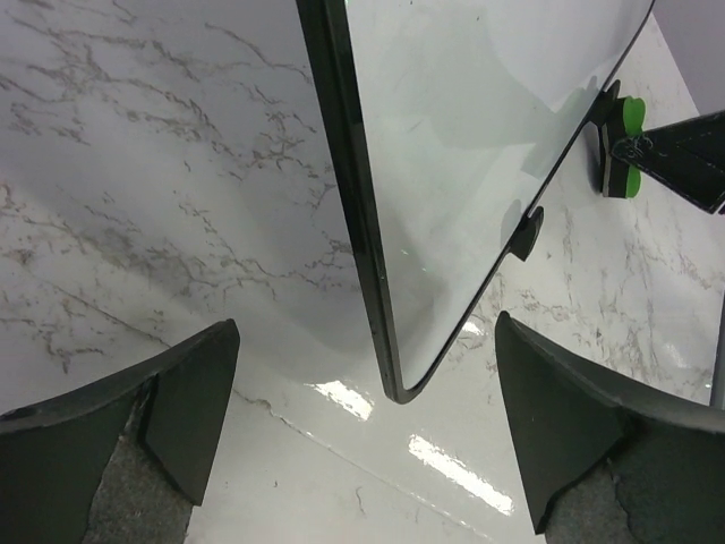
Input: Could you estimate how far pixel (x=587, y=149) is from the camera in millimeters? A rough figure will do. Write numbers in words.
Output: three hundred forty-three millimetres
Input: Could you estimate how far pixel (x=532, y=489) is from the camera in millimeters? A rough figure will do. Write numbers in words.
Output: one hundred thirteen millimetres
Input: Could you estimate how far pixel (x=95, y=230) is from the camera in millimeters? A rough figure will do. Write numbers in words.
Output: one hundred forty-three millimetres
